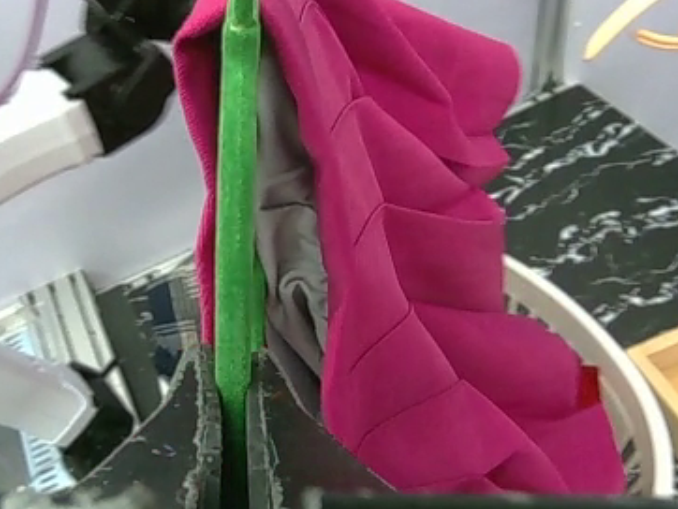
Estimate the camera's range to the point at column 557, row 294. Answer in a sentence. -> It's 0.661 m away.
Find the depth of the point at column 300, row 453. Tell me briefly. -> Roughly 0.088 m from the viewpoint.
Quick one: the point at column 128, row 47 or the point at column 190, row 251, which is farther out from the camera? Answer in a sentence. -> The point at column 190, row 251 is the more distant one.
which is nearer, the point at column 17, row 274 or the point at column 154, row 30
Reply in plain English. -> The point at column 154, row 30, by the look of it.
What's the distance to the point at column 562, row 118 from the camera position? Tell me briefly. -> Depth: 1.052 m.
How far is the point at column 154, row 30 away from the point at column 128, row 47? Tell me briefly. -> Around 0.026 m.
